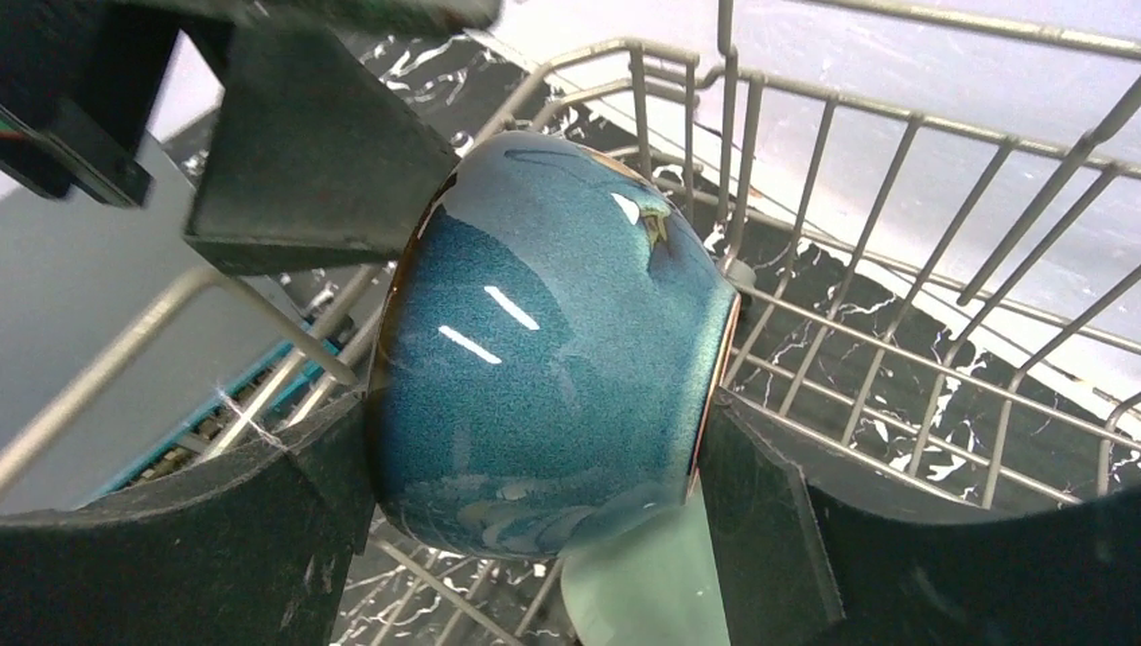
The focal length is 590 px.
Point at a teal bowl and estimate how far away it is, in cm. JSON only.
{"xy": [560, 315], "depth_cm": 11.7}
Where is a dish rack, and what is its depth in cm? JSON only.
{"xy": [664, 77], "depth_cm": 24.9}
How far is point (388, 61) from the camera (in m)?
0.519
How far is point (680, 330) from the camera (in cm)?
12.6
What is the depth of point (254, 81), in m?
0.140
